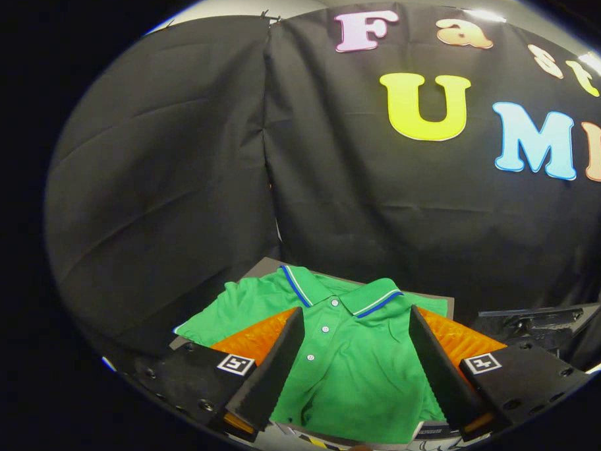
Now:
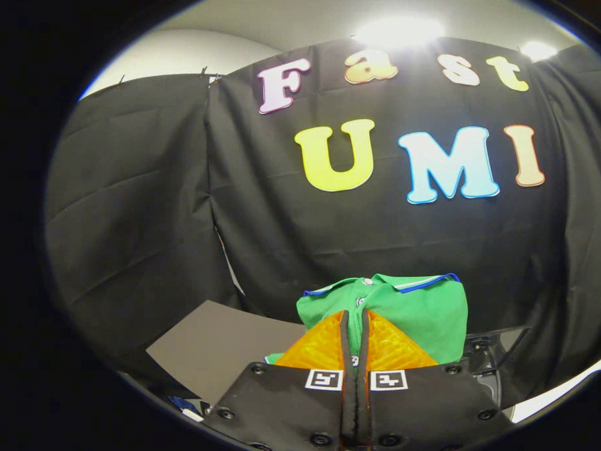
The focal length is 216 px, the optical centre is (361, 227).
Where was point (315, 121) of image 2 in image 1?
[405, 68]
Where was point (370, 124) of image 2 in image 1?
[466, 82]
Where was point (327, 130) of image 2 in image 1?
[419, 78]
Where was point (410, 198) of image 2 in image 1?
[498, 163]
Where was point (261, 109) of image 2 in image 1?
[339, 48]
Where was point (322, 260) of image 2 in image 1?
[391, 213]
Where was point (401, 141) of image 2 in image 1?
[496, 107]
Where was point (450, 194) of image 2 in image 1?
[535, 168]
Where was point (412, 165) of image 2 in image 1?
[505, 131]
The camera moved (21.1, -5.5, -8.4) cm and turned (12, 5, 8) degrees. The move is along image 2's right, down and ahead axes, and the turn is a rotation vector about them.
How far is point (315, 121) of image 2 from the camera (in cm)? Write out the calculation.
Match in image 1: (405, 68)
Lens distortion: too large to triangulate
Estimated depth ≈ 78.3 cm
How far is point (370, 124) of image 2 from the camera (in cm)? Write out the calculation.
Match in image 1: (466, 82)
Lens distortion: too large to triangulate
Estimated depth ≈ 76.0 cm
